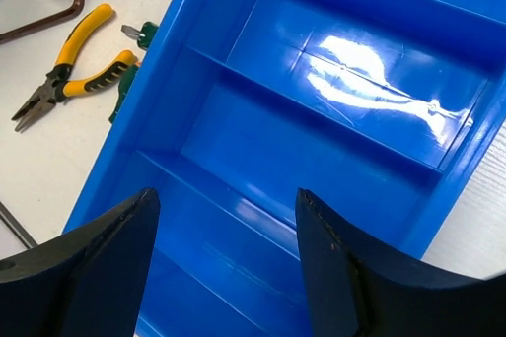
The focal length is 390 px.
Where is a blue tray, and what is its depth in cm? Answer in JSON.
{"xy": [344, 55], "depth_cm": 28.4}
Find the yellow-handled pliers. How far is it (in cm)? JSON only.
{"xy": [57, 89], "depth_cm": 38.0}
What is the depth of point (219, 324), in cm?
27.7
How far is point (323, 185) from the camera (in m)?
0.284
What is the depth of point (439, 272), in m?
0.073
